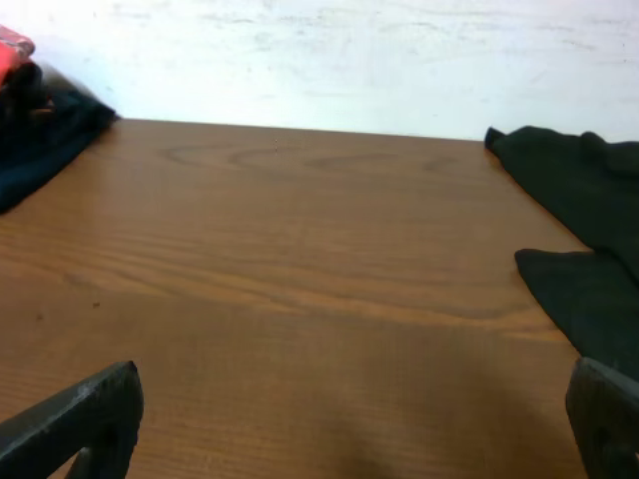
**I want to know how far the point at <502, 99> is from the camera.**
Around 51.7 cm.

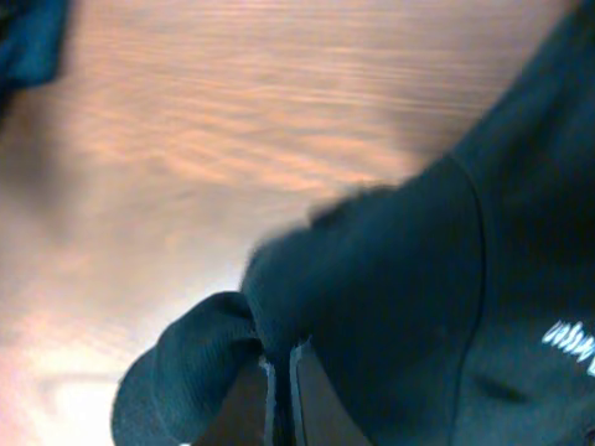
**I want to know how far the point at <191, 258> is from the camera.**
Around 34.7 cm.

